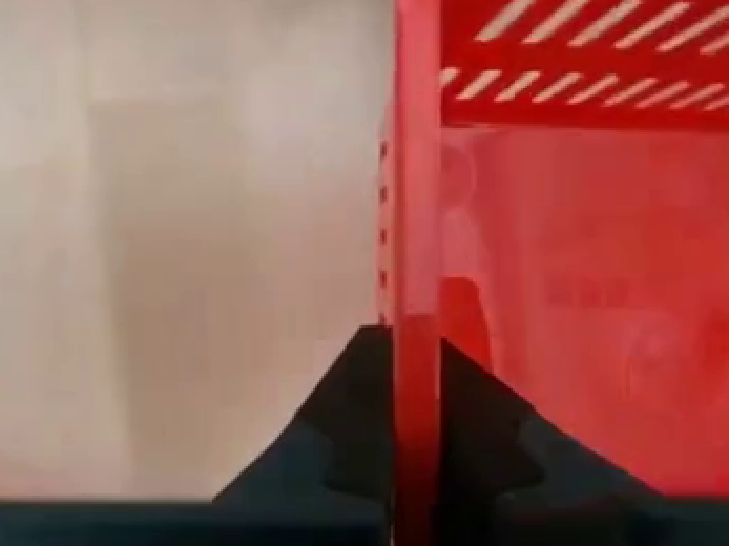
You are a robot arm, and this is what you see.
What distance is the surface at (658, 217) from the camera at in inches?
6.9 inches

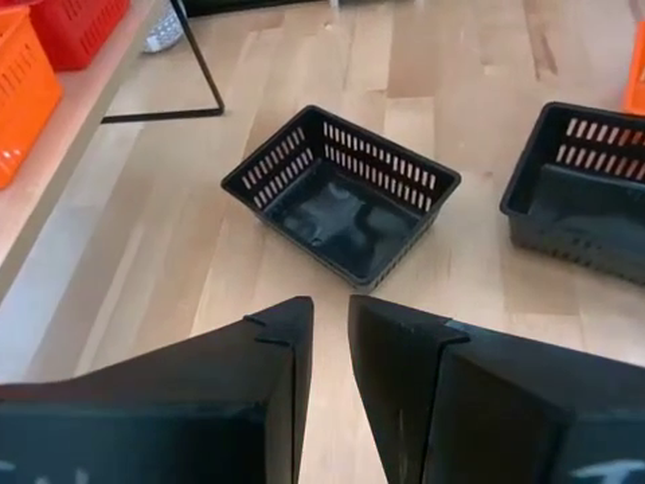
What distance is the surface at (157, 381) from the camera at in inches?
1.7 inches

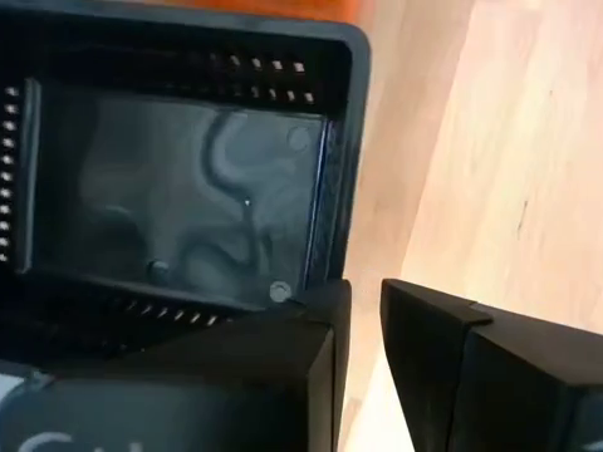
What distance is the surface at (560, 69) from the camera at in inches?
9.9 inches

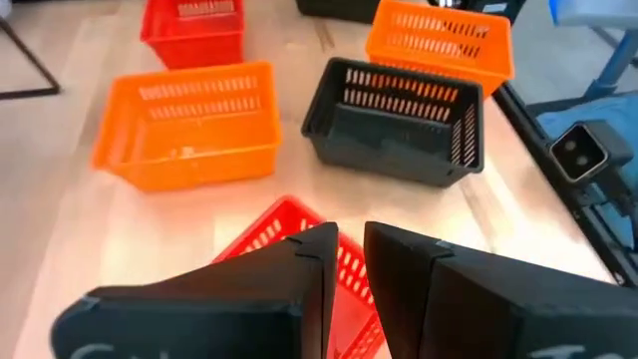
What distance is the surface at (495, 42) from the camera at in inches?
16.3 inches

